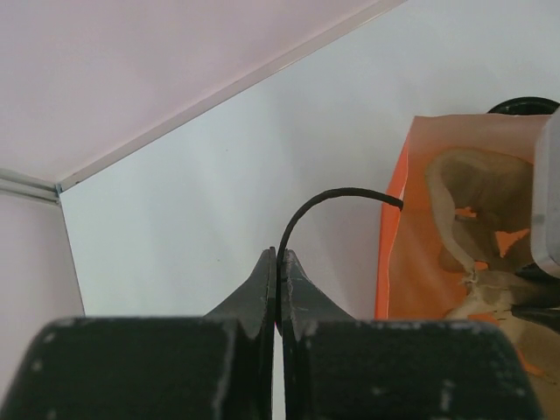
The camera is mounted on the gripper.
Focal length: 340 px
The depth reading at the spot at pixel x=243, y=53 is 52cm.
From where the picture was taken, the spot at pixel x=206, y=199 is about 53cm away.
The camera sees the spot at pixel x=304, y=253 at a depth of 48cm.
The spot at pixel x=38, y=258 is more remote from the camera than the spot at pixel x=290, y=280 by 47cm.
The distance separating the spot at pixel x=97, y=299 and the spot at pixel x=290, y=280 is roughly 56cm.
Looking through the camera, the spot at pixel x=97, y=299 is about 56cm away.
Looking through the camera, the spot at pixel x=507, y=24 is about 46cm away.
